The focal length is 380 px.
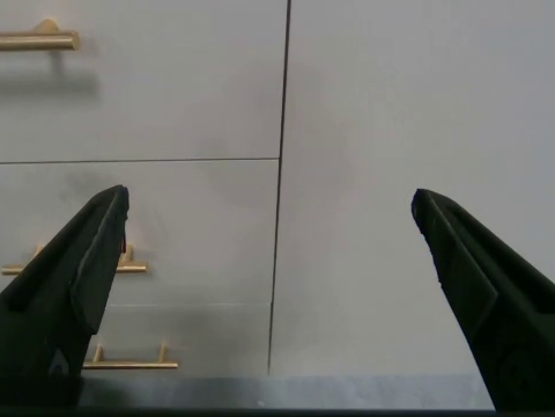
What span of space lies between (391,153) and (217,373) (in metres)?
0.510

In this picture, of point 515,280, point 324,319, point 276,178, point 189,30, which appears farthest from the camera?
point 324,319

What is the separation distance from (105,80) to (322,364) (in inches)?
23.24

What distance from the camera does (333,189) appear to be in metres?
0.361

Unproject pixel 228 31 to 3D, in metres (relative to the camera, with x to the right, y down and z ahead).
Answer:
(-0.033, -0.117, 0.246)

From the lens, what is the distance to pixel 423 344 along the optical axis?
641 millimetres

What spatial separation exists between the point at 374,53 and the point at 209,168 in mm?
157

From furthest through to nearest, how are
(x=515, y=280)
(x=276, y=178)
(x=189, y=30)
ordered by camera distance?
(x=276, y=178) → (x=189, y=30) → (x=515, y=280)

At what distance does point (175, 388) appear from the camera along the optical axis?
69.9 centimetres

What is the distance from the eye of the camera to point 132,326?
507 millimetres

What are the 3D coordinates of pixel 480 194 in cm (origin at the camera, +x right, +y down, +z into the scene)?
(19.8, -1.4, 38.6)

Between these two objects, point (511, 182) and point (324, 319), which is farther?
point (324, 319)

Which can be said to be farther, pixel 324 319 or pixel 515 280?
pixel 324 319

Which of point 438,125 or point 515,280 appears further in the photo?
point 438,125

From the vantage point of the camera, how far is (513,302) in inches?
3.26

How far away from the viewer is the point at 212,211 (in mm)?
364

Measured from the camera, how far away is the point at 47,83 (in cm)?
25.4

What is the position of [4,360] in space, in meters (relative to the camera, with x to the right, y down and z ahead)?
(-0.048, 0.027, 0.061)

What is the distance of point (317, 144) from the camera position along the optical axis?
1.053 feet

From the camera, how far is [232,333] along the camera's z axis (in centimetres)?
55.1

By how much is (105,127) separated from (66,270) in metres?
0.233

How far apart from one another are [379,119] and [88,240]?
264mm

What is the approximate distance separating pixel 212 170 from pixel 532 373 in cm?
28.1
